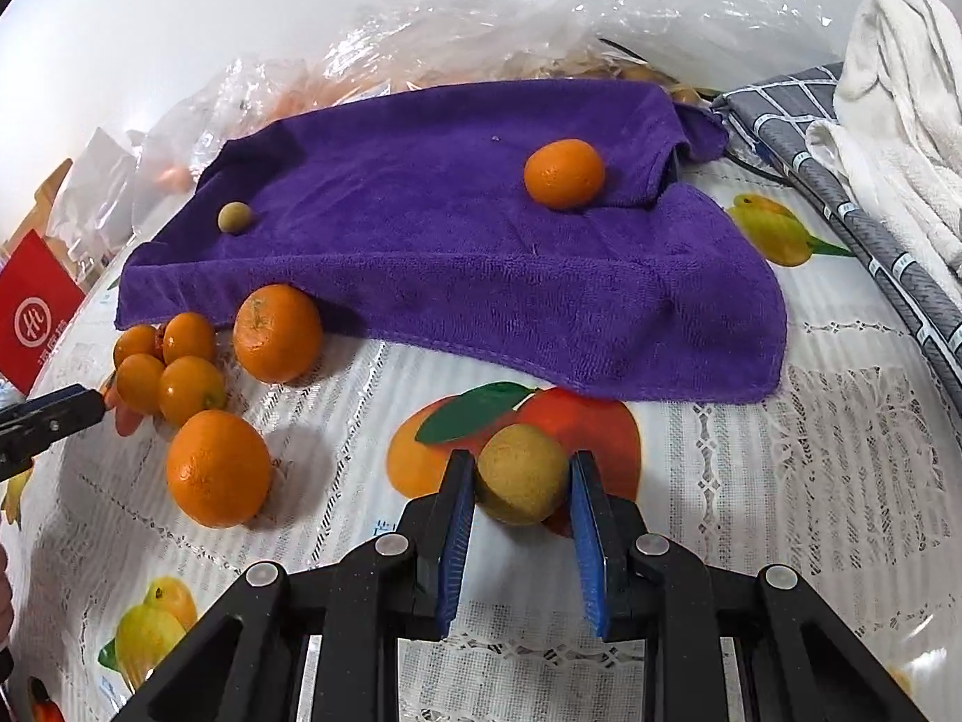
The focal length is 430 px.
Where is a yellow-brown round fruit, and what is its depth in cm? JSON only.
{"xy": [522, 483], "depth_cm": 10.5}
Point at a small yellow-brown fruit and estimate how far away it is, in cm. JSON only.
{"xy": [234, 218], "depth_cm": 23.8}
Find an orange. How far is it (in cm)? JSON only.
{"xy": [564, 174], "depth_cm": 18.6}
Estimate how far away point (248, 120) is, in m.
0.312
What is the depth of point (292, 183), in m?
0.285
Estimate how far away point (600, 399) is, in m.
0.142
